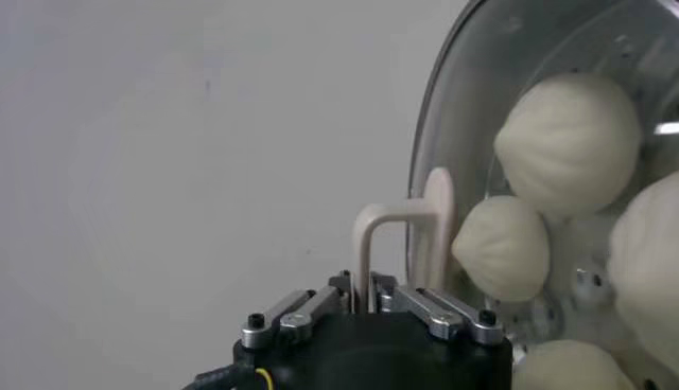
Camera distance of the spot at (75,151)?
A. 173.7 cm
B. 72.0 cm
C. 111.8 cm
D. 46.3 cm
D.
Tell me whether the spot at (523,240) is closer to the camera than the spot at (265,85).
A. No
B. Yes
B.
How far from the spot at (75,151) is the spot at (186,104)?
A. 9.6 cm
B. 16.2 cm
B.
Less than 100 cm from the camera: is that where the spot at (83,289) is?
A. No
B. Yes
B.
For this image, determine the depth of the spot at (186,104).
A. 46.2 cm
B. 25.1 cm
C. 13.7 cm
A.
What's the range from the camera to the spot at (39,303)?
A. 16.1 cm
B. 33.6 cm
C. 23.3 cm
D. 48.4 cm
D.
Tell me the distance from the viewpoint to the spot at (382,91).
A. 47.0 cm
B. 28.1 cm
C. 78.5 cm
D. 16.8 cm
A.
